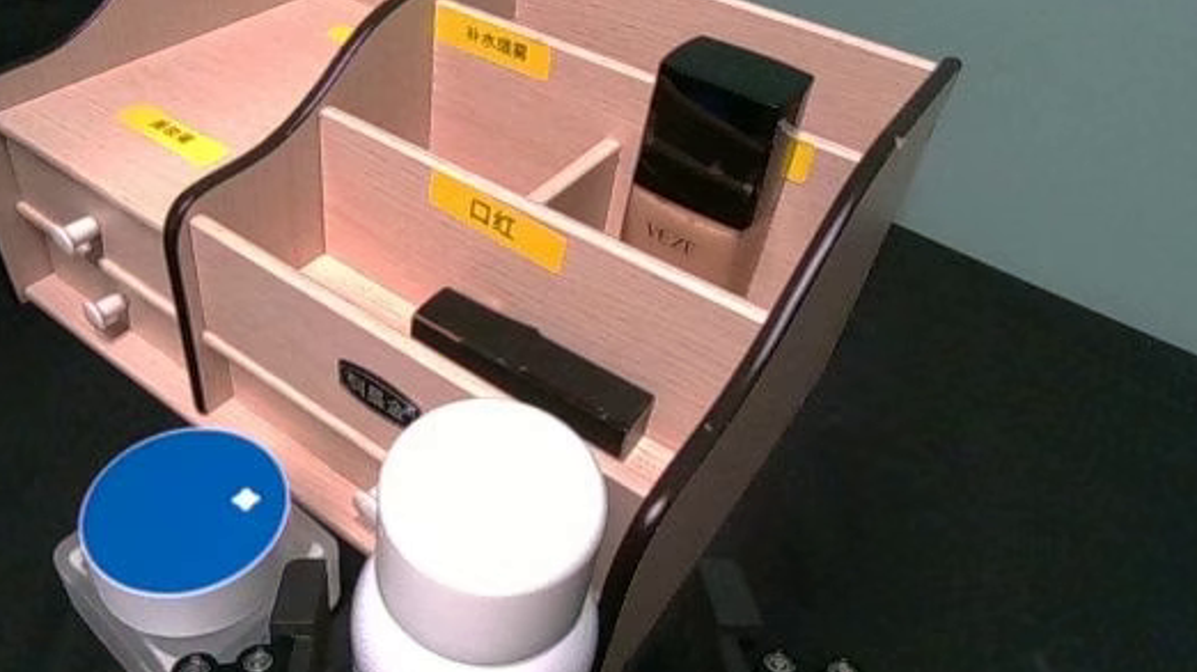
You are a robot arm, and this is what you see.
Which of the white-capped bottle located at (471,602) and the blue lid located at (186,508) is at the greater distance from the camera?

The blue lid

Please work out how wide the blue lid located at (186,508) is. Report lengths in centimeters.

5.3 cm

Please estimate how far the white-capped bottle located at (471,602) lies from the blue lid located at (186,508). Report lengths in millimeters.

129 mm

